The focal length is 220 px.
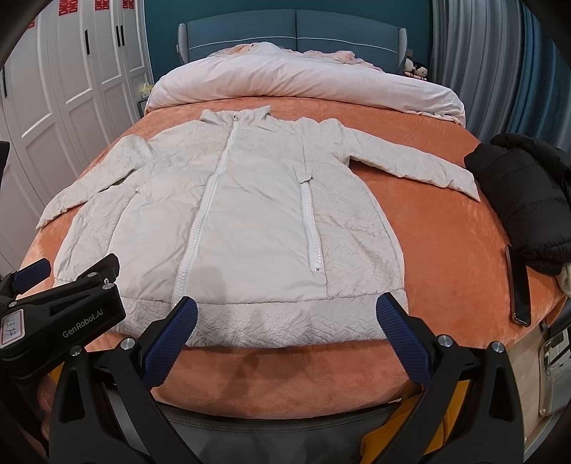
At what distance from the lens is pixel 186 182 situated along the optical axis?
1.063 ft

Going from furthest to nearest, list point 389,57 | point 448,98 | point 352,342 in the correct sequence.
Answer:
point 389,57, point 448,98, point 352,342

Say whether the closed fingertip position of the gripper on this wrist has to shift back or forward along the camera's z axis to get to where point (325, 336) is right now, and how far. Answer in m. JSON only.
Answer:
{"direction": "forward", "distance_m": 0.046}

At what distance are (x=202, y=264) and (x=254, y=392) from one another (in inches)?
5.81

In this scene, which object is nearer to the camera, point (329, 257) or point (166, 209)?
point (329, 257)

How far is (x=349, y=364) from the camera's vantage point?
19.1 cm

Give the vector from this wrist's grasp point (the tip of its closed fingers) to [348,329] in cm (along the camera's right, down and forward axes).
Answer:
(5.5, 5.1, 4.7)

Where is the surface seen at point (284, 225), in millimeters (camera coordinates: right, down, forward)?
(-1, -8, 264)

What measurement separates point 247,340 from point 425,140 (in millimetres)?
775

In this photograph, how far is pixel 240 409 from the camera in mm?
161

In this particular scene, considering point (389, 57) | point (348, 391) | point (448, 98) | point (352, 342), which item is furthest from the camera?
point (389, 57)

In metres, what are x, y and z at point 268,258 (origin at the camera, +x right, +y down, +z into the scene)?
(-0.018, 0.028, 0.230)

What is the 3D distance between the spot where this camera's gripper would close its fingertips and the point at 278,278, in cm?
8.4

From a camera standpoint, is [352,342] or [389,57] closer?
[352,342]

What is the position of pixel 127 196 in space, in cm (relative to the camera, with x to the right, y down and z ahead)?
(-28.6, -6.4, 31.9)

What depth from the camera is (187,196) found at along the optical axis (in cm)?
30.4

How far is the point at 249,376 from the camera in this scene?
184mm

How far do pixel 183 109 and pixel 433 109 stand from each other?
1247mm

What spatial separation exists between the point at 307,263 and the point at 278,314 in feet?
0.218

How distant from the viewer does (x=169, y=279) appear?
211mm

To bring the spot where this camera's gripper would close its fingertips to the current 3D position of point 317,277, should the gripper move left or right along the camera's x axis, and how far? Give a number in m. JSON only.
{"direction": "right", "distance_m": 0.032}

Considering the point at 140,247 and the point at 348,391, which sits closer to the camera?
the point at 348,391

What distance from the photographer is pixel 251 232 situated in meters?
0.256

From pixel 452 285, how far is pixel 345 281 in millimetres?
179

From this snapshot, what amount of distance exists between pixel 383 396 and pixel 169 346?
21.3 cm

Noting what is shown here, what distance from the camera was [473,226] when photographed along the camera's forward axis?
12.62 inches

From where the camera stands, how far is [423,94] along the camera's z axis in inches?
30.35
